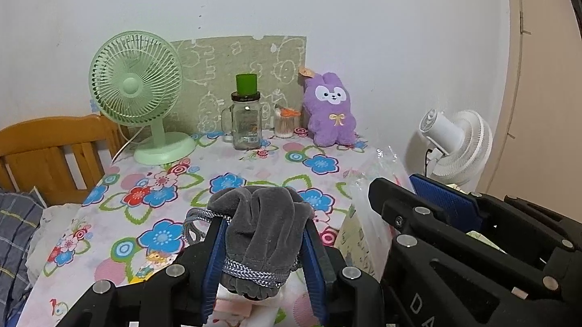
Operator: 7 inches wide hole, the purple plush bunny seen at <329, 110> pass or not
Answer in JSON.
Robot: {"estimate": true}
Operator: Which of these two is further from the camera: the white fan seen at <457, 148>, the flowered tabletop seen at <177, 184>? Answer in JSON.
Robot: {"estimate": "white fan"}
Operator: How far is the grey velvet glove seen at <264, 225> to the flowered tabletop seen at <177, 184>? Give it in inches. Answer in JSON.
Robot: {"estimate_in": 16.7}
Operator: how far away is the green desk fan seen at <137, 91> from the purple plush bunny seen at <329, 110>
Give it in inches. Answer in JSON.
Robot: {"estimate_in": 18.2}
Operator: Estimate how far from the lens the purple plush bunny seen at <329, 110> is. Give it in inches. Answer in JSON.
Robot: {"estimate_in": 24.5}
